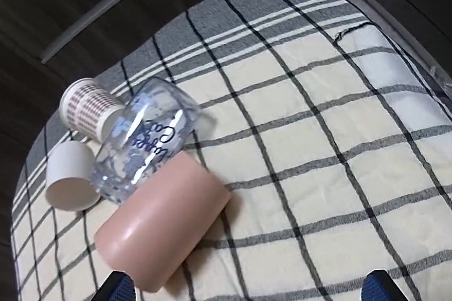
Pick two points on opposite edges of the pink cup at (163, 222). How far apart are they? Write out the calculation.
Real size: about 6.6 cm
Endpoints: (131, 195), (193, 248)
Size in the image = sqrt((193 - 131)^2 + (248 - 195)^2) = 82 px
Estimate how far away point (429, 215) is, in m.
0.21
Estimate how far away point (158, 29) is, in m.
0.88
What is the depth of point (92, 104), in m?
0.34
